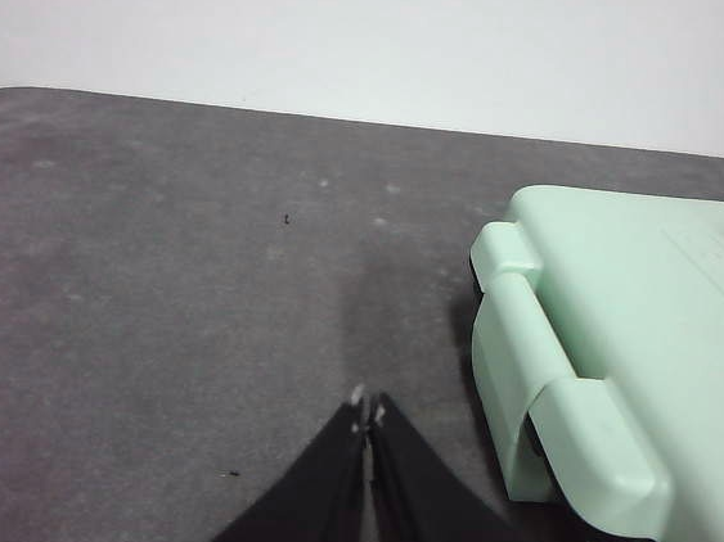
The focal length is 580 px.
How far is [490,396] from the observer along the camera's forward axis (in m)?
0.272

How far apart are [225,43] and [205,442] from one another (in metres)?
0.517

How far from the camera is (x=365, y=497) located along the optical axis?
0.819 ft

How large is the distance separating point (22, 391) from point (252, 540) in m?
0.258

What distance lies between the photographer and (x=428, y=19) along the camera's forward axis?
0.652 meters

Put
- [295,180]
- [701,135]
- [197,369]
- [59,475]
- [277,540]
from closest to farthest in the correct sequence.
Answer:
[277,540] < [59,475] < [197,369] < [295,180] < [701,135]

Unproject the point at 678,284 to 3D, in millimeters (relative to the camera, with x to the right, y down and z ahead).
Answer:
(141, 6, 259)

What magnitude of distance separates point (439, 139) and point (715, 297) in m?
0.462

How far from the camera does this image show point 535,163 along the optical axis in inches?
25.18

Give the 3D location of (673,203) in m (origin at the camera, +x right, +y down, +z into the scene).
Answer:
(0.183, -0.040, 0.344)

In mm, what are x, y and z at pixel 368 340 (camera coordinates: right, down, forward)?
(4, 41, 343)

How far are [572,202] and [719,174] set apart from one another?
46.4 centimetres

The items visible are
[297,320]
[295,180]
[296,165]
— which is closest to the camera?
[297,320]

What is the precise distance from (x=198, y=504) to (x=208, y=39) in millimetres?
552

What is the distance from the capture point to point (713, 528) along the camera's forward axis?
0.514ft

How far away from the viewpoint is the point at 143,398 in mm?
285

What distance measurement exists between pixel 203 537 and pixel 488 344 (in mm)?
148

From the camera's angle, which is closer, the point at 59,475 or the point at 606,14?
the point at 59,475

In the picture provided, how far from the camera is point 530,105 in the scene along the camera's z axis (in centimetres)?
70.6

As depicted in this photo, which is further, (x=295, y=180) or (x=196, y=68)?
(x=196, y=68)

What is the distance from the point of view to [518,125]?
718mm

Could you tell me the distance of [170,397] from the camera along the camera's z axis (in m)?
0.288

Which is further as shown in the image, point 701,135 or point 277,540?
point 701,135
